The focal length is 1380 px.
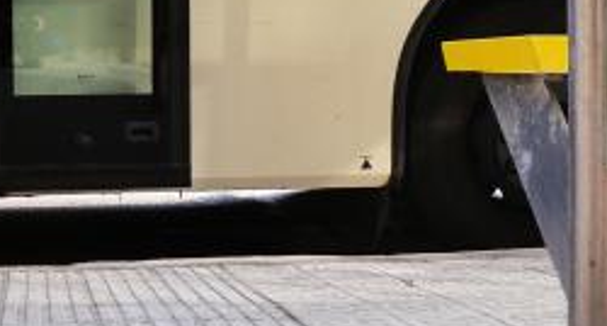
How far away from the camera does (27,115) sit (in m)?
5.13

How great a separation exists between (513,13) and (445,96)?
1.41 ft

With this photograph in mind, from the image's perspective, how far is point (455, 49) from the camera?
252cm

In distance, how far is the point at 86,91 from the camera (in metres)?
5.21

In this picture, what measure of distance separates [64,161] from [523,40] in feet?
10.3

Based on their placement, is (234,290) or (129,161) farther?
(129,161)

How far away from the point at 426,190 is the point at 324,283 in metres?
1.50

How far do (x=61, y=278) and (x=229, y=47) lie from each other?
1.37 meters

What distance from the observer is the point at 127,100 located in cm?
523

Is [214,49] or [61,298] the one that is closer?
[61,298]

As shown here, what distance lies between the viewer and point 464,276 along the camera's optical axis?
4.33 m

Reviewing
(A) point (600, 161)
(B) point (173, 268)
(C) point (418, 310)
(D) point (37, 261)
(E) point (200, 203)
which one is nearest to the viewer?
(A) point (600, 161)

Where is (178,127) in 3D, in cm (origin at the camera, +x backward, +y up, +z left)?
(-526, 13, 48)

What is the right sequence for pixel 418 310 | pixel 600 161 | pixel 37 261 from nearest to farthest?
pixel 600 161 < pixel 418 310 < pixel 37 261

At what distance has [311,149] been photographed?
5398mm

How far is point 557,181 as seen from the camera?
237cm

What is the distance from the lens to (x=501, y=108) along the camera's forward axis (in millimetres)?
2496

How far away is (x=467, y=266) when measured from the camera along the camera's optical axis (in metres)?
4.53

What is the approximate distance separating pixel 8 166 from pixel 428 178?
1672 millimetres

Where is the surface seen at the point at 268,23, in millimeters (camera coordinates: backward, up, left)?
(-5310, 532, 136)

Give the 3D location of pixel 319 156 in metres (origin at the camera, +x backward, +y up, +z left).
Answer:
(-5.41, 0.02, -0.06)

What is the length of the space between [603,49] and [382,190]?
11.4ft

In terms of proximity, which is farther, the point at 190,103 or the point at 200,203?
the point at 200,203
